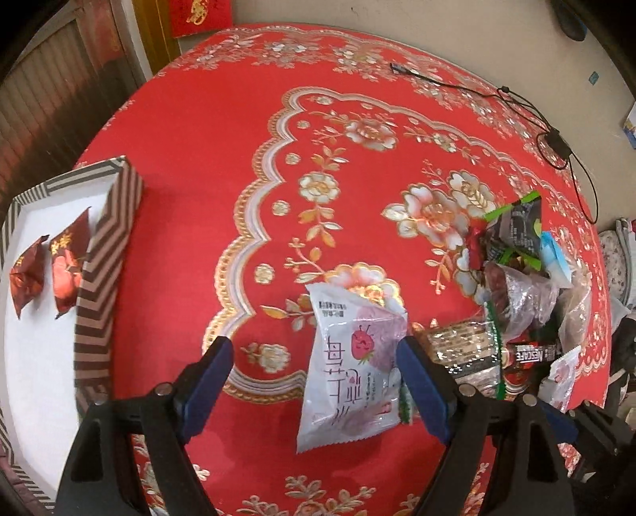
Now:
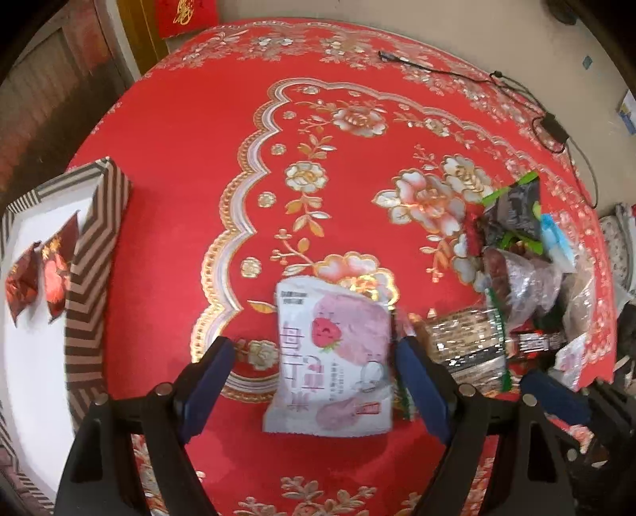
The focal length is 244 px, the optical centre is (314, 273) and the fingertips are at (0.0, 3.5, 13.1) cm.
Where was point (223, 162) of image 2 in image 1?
[238, 169]
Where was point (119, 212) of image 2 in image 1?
[132, 212]
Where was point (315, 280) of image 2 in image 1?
[327, 288]
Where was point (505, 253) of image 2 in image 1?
[505, 268]
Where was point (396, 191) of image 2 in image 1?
[404, 205]
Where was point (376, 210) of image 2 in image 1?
[385, 223]
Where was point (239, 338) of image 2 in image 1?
[251, 341]
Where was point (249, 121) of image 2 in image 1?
[263, 128]
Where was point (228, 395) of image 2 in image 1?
[238, 396]
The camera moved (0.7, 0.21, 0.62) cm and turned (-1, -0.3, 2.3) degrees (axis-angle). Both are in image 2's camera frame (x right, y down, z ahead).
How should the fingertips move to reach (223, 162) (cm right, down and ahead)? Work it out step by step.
In image 1: (238, 169)
Lens distortion: too large to triangulate
Estimated depth ≈ 14.9 cm
Right of the camera ≈ -6.3 cm
Down from the camera ≈ -7.7 cm
From the fingertips = (right, down, depth) - fingertips = (-6.3, -7.7, 14.9) - (0.0, 3.5, 13.1) = (-6.3, -11.2, 1.8) cm
Is that point where the fingertips would close? no
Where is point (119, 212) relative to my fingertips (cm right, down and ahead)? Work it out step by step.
In image 1: (132, 212)
Lens distortion: too large to triangulate
Estimated depth ≈ 12.5 cm
Right of the camera ≈ -13.5 cm
Down from the camera ≈ -4.2 cm
From the fingertips = (right, down, depth) - fingertips = (-13.5, -4.2, 12.5) - (0.0, 3.5, 13.1) = (-13.5, -7.7, -0.6) cm
Is that point where the fingertips would close? no
